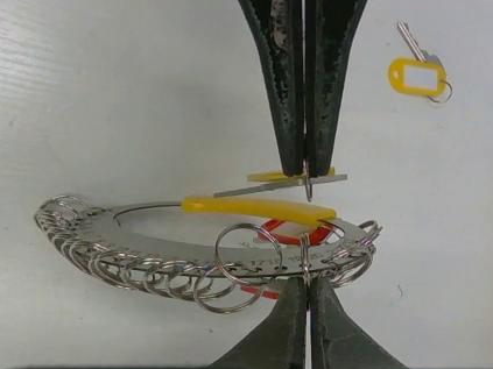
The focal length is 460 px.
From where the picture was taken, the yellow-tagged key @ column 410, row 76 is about 31 centimetres away.
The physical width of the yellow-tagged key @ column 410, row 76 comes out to 2 centimetres.
